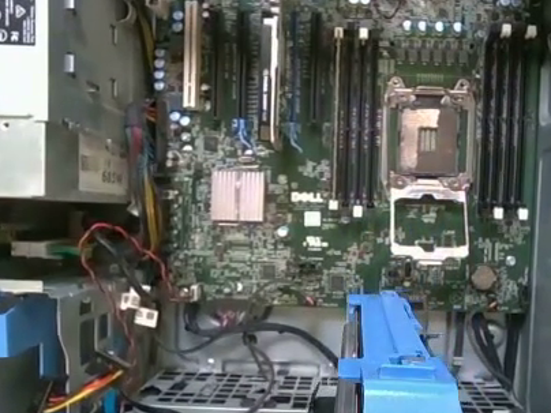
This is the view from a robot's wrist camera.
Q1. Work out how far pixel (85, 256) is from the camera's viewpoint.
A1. Looks like 39.0 centimetres.

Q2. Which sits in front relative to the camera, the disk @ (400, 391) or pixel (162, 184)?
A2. It's the disk @ (400, 391).

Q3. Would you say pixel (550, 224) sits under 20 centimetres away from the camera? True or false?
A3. false

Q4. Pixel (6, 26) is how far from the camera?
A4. Depth: 33.4 centimetres.

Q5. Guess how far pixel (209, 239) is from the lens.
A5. Its depth is about 46.8 centimetres.

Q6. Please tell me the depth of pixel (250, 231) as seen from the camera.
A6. Its depth is about 46.4 centimetres.

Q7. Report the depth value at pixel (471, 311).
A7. Approximately 44.8 centimetres.

